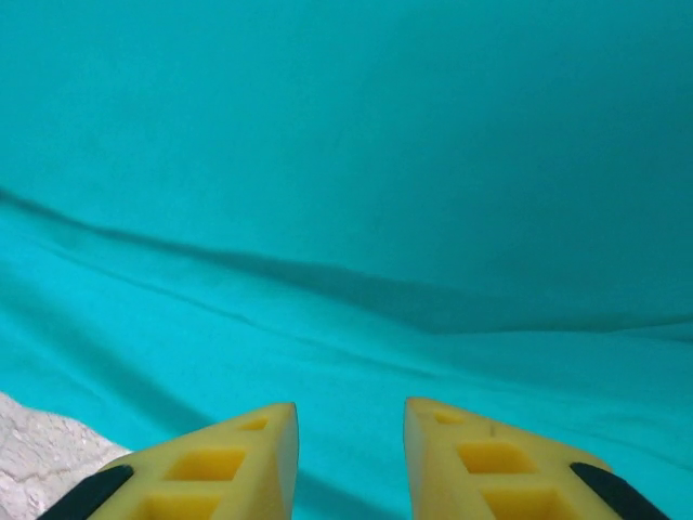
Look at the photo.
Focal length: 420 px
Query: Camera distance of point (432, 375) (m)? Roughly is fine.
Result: 0.15 m.
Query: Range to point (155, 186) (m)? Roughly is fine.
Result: 0.17 m.
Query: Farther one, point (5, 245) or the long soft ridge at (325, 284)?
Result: Point (5, 245).
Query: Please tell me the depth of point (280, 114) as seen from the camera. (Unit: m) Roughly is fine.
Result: 0.16 m.
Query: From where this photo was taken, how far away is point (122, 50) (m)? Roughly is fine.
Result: 0.17 m.
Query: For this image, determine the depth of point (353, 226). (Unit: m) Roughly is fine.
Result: 0.15 m.
